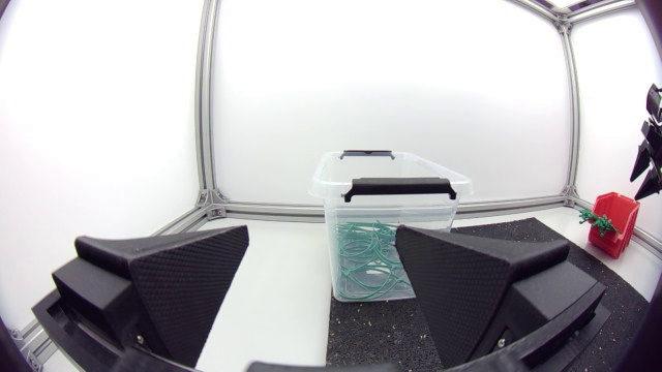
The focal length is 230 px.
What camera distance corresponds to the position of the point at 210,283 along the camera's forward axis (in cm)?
6.1

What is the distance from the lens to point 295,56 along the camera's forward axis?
1.895ft

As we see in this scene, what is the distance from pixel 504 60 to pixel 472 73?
0.161 meters

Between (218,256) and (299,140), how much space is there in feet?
1.837

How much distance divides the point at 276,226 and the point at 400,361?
449mm

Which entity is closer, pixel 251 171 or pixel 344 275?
pixel 344 275

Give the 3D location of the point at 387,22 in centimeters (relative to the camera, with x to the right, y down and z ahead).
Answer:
(18.2, -40.5, 53.9)

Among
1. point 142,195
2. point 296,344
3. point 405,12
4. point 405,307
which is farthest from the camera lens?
point 405,12

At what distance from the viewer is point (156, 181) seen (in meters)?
0.433

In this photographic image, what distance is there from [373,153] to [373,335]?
14.14 inches

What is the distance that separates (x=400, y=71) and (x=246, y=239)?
605 millimetres

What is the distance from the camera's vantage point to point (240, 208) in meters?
0.620

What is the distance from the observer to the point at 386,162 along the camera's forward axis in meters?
0.496

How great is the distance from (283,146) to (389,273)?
445 millimetres

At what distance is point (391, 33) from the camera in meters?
0.545

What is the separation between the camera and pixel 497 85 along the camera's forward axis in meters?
0.541

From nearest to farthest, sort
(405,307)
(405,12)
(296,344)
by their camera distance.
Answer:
(296,344) → (405,307) → (405,12)

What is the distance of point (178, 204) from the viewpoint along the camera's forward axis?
1.681 ft

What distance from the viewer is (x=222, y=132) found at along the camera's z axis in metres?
0.630

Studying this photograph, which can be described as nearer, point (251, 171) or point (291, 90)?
point (291, 90)

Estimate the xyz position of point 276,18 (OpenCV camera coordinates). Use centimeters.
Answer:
(-12.7, -42.7, 55.9)

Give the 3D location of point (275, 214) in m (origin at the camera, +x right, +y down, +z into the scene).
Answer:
(-0.124, 0.125, 0.619)

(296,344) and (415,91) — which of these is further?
(415,91)
